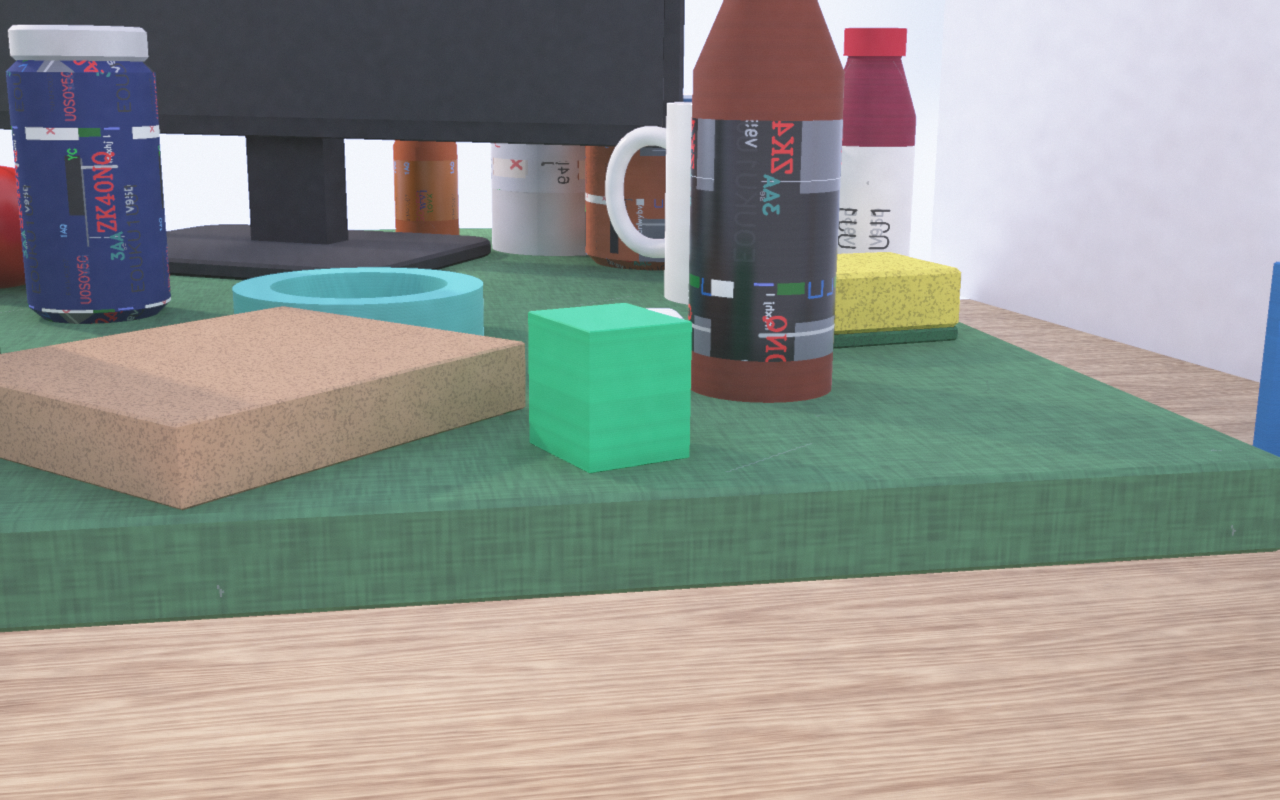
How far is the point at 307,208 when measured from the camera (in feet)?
2.79

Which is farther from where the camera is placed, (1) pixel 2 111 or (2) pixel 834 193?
(1) pixel 2 111

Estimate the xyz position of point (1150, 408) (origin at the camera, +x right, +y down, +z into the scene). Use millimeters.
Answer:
(182, 3, 493)

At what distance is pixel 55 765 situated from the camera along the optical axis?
180.9 centimetres

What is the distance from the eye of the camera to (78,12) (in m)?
0.86

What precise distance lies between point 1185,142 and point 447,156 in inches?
156.06

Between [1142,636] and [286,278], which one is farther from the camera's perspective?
[1142,636]

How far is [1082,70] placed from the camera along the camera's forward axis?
15.902 feet

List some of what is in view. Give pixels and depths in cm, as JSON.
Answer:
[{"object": "jar", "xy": [88, 173], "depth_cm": 61.7}, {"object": "box", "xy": [245, 399], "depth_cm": 39.2}]

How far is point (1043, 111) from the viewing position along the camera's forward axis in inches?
199.93

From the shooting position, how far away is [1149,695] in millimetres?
2043

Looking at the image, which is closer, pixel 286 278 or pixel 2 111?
pixel 286 278

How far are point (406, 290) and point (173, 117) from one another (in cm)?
31.1

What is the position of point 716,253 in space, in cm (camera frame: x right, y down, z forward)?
(2.7, -5.2, 49.1)

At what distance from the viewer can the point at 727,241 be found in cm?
48.7

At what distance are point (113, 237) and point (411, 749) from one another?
1.35 metres

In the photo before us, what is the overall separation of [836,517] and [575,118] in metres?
0.42

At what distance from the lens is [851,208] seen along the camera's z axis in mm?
667
